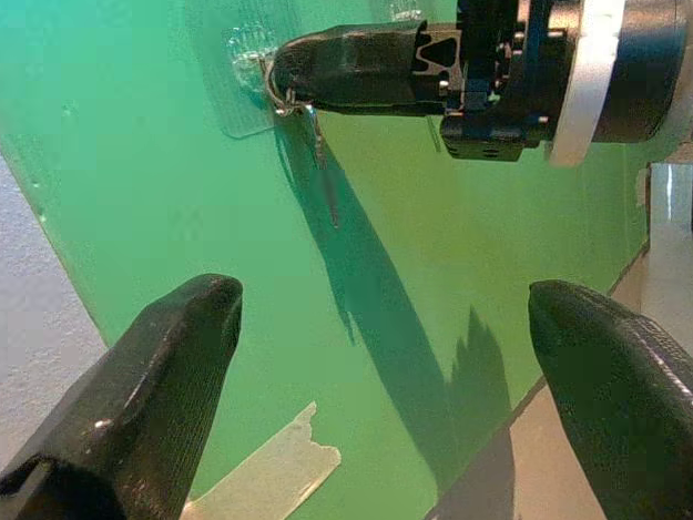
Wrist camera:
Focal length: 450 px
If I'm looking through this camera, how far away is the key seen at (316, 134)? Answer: approximately 19.9 cm
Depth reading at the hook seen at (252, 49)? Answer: approximately 17.5 cm
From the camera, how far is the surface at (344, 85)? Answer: approximately 15.6 cm
